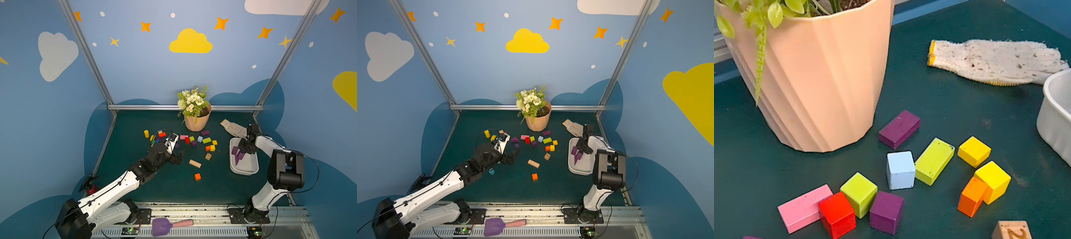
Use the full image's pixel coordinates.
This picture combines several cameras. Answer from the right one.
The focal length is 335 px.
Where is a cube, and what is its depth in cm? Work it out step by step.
Pixel: (887, 212)
Edge pixels: (880, 230), (892, 195)
Span in the image = √((892 − 880)² + (230 − 195)²) = 37 px
Physical span ≈ 3.8 cm
Distance = focal length × physical span / span in the image = 335 × 3.8 / 37 = 34.4 cm
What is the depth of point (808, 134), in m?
0.401
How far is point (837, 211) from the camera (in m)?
0.344
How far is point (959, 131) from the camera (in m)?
0.463
